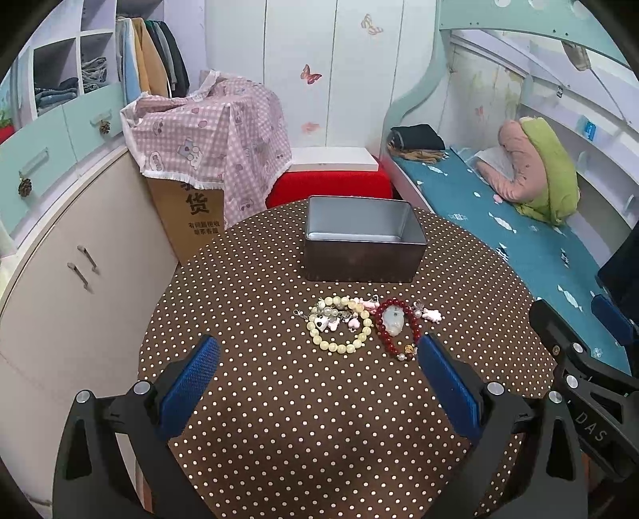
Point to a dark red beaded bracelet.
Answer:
[399, 329]

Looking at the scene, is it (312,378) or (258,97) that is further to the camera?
(258,97)

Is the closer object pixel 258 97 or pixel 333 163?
pixel 258 97

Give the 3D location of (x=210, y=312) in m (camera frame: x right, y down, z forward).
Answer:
(-0.133, 0.054, 0.275)

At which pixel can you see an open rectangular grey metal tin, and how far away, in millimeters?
(364, 256), 280 millimeters

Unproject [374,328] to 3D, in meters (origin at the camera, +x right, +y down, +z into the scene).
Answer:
(0.060, 0.069, 0.270)

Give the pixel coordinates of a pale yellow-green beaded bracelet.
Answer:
(340,329)

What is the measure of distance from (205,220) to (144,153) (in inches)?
16.20

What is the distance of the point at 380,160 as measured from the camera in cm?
158.9

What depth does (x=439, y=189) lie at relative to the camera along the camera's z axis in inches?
43.12

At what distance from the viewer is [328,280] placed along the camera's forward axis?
0.31 m

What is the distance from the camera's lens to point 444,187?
1.12m

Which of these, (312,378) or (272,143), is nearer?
(312,378)

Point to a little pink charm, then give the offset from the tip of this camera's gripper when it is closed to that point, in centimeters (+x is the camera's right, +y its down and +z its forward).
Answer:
[432,315], offset (13.5, 2.3, 14.3)

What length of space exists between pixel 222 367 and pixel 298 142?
5.114ft

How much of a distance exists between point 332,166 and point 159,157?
0.92 metres

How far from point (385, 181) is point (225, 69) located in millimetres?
1202

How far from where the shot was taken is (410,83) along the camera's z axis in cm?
119.2

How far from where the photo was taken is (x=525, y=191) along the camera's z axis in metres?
0.97

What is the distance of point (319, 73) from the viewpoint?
1.14 metres

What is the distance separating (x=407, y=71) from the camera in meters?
1.13
